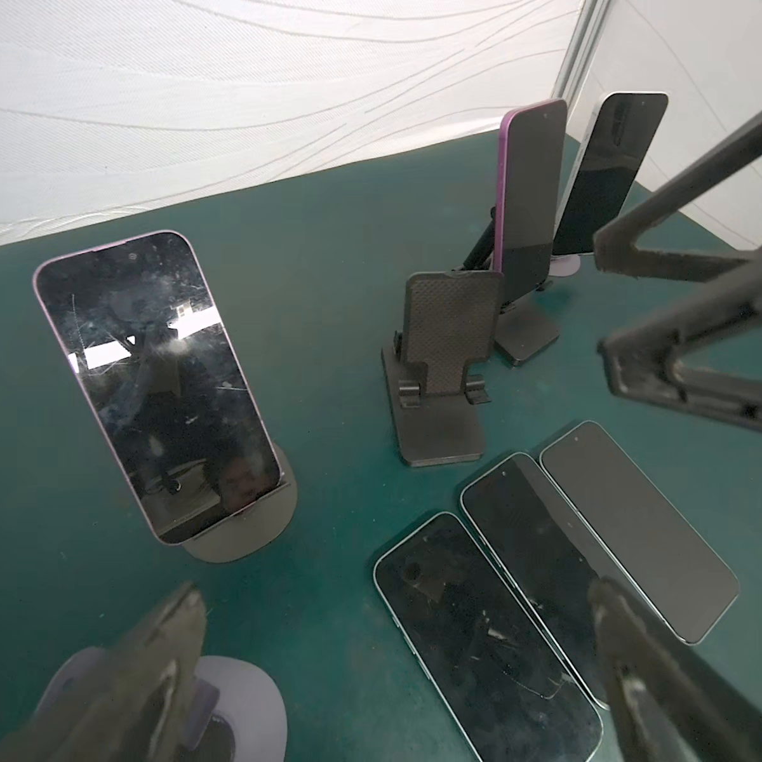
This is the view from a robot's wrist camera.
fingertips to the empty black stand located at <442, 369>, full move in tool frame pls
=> Measured from the fingertips in the gripper frame, the empty black stand located at <442, 369> lies 1.5in right, 2.2in down and 8.7in forward.
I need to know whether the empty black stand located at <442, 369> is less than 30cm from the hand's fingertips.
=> yes
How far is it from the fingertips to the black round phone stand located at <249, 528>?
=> 8.8in from the fingertips.
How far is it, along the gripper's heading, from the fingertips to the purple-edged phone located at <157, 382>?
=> Something like 5.2in.
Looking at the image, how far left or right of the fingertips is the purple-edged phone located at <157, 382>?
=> 4.7in left to line up with the purple-edged phone located at <157, 382>.
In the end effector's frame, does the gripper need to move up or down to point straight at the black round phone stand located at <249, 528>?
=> In the gripper's frame, the vertical direction toward the black round phone stand located at <249, 528> is down.
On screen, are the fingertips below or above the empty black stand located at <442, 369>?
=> In the photo, the fingertips are below the empty black stand located at <442, 369>.
